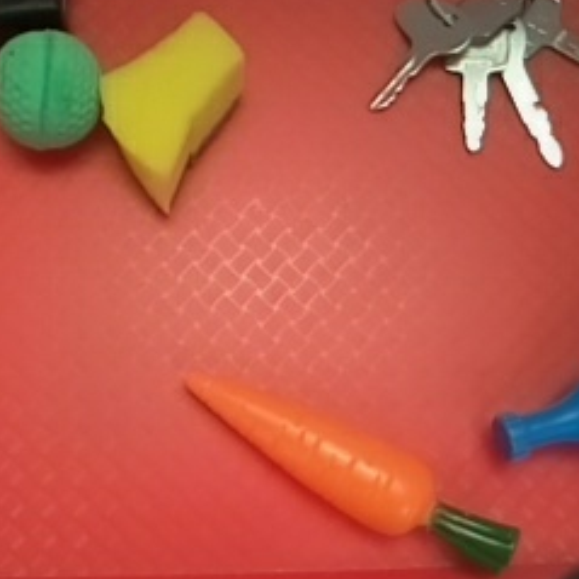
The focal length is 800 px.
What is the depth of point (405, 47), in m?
0.33
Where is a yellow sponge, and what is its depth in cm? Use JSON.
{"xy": [173, 102], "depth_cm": 30.5}
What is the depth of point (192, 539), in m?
0.31
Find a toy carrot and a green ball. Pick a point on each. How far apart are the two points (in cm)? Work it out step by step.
Toy carrot: pixel (337, 468), depth: about 29.7 cm
Green ball: pixel (47, 83), depth: about 29.6 cm
Difference in the image plane: about 18.0 cm
Depth difference = 29.7 - 29.6 = 0.1 cm
Straight-line distance = sqrt(difference in the image plane^2 + depth difference^2) = sqrt(18.0^2 + 0.1^2) = 18.0 cm
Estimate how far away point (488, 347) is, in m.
0.32
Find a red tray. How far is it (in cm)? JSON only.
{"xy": [245, 541], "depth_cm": 31.2}
